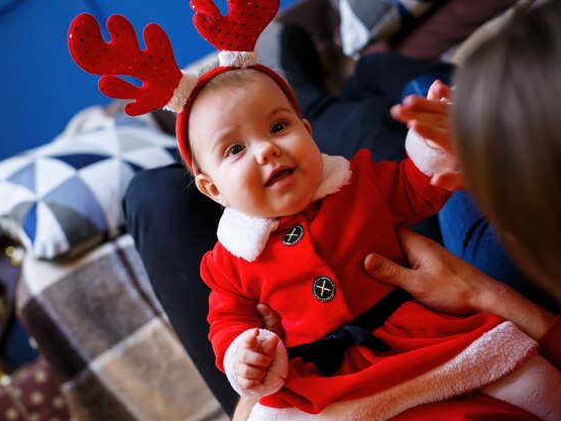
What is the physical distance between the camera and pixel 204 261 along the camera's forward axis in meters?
0.87

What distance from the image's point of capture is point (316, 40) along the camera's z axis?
2163mm

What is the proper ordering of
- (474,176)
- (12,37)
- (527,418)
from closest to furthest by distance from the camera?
(474,176) → (527,418) → (12,37)

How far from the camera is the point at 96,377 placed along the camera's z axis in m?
1.55

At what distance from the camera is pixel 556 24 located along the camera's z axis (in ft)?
1.23

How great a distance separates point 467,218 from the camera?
97cm

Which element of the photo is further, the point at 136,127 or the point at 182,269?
the point at 136,127

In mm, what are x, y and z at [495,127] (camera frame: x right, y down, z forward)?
(159, -61, 394)

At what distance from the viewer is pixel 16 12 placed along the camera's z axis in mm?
2448

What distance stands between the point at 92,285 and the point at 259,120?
99 cm

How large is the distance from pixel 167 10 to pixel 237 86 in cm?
195

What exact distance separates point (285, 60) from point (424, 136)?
4.24ft

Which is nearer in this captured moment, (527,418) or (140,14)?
(527,418)

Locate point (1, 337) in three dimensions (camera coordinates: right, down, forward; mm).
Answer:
(-1145, 522, 2154)

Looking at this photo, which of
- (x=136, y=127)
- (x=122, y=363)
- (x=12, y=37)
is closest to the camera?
(x=122, y=363)

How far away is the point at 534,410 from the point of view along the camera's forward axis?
69 cm

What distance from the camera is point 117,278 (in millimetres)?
1576

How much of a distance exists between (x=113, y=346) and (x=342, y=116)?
95 centimetres

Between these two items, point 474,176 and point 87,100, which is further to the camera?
point 87,100

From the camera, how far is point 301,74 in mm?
1820

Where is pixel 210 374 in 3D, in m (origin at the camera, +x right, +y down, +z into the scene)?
(-0.13, 0.31, 1.01)

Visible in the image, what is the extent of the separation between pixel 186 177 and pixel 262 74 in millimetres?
335

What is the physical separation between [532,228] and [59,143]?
65.9 inches
